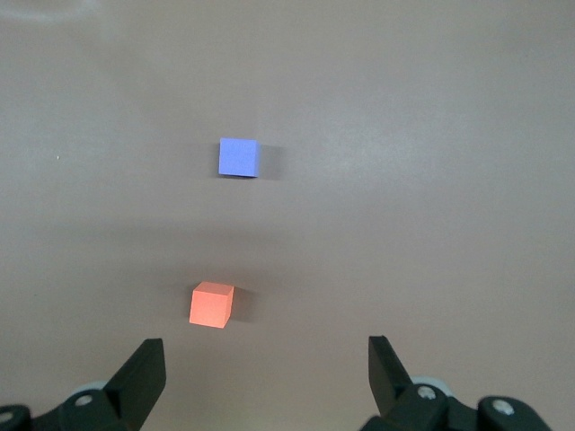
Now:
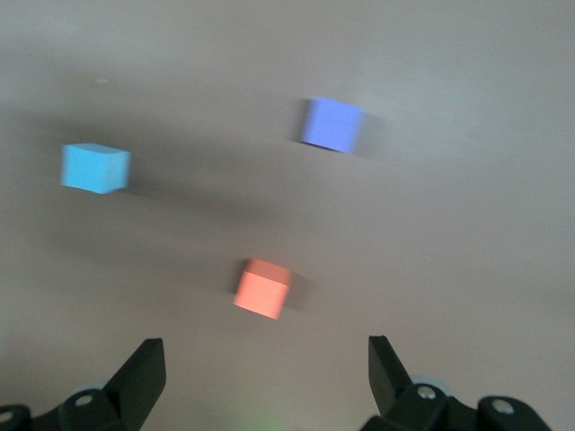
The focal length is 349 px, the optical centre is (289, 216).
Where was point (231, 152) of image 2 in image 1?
[167, 195]
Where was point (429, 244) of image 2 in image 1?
[344, 239]
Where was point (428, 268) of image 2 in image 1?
[349, 260]
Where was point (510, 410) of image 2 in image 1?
on the gripper
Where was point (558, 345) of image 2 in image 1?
[477, 305]
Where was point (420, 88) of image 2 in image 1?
[303, 118]
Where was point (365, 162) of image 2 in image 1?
[275, 183]
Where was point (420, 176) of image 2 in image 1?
[322, 185]
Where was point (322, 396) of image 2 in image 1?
[289, 401]
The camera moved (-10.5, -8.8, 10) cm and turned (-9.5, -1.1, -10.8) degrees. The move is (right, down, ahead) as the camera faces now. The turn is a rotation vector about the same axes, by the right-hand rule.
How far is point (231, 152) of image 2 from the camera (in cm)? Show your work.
In image 1: (167, 195)
Lens distortion: small
With the camera's turn undone = (167, 195) rotated by (9.5, 1.1, 10.8) degrees = (183, 114)
Parallax in x = 183 - 231 = -48 px
Pixels from centre = 183 - 289 = -106 px
Depth = (focal length * move right - pixels from centre * move ahead) / parallax = (349 * (-10.5) - (-106) * 10) / (-48) = (-3664.5 - (-1060)) / (-48) = -2604.5 / (-48) = 54.3 cm
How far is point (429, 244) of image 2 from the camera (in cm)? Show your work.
In image 1: (344, 239)
Lens distortion: small
With the camera's turn undone = (344, 239) rotated by (9.5, 1.1, 10.8) degrees = (351, 192)
Parallax in x = 351 - 429 = -78 px
Pixels from centre = 351 - 289 = 62 px
Depth = (focal length * move right - pixels from centre * move ahead) / parallax = (349 * (-10.5) - 62 * 10) / (-78) = (-3664.5 - 620) / (-78) = -4284.5 / (-78) = 54.9 cm
